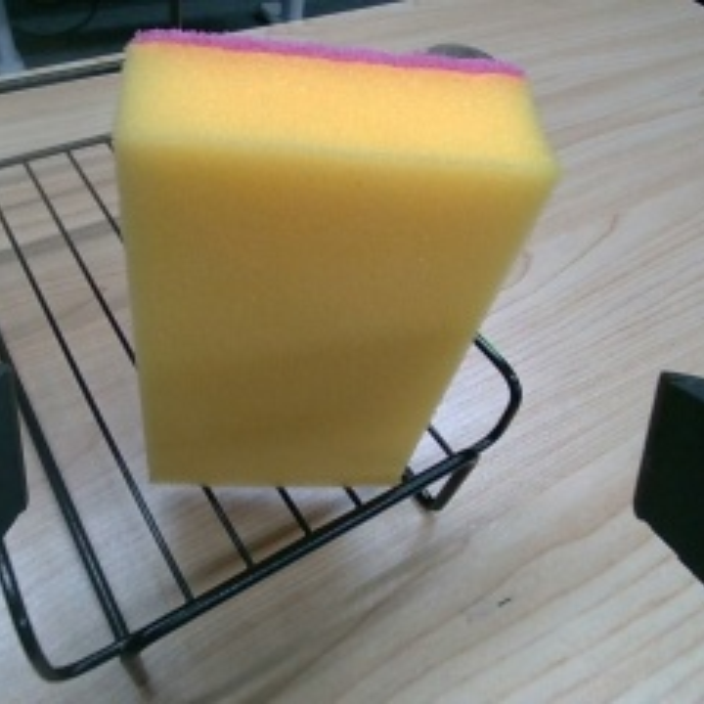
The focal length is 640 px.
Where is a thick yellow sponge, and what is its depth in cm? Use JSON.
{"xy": [338, 171], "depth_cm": 9.7}
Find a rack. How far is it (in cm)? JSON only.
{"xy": [10, 244], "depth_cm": 27.4}
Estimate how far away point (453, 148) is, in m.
0.098
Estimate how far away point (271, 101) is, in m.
0.099
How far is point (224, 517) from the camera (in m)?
0.203
